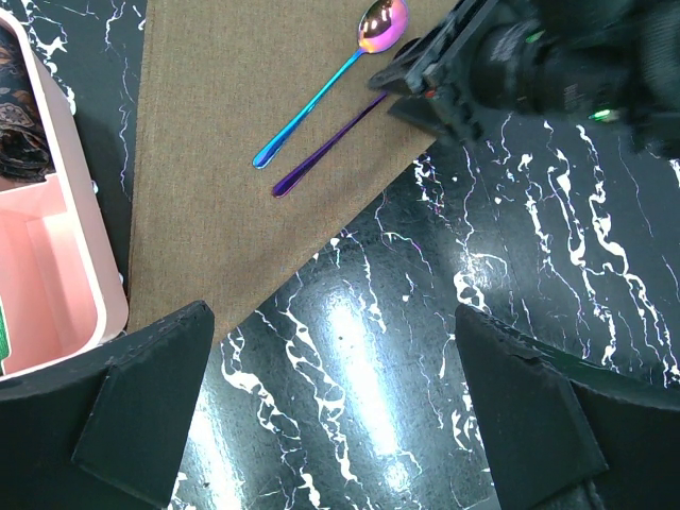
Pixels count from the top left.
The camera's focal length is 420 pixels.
Which side would I find the blue handle located at [272, 148] on relative to my fingers, left or right?
A) left
B) right
A
What's the approach-axis offset to the dark patterned cloth located at [24, 151] from the fingertips?
A) 0.080 m
B) 0.168 m
B
Does the purple handle located at [293, 177] lie left or right of the jaws?
A) left
B) right
A
In the approach direction, what's the distance between the fingertips and the purple handle located at [293, 177]?
A) 0.210 m
B) 0.988 m
C) 0.352 m
D) 0.590 m
A
Would you need to slide right to line up with the dark patterned cloth located at [24, 151]?
A) No
B) Yes
A
Still short of the blue handle located at [272, 148] after the jaws advance 0.5 m straight ahead?
A) No
B) Yes
A
